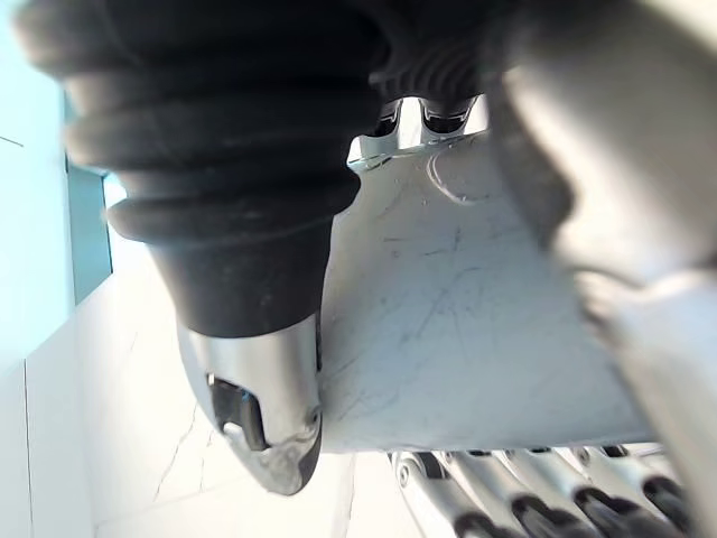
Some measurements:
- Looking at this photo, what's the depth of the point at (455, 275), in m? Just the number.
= 0.083
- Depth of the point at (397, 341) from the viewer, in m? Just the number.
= 0.082
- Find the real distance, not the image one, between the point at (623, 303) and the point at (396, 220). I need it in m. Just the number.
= 0.050
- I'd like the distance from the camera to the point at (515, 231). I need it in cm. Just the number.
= 8.3
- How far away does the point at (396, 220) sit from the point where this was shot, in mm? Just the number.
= 87
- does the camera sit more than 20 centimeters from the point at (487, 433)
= Nope
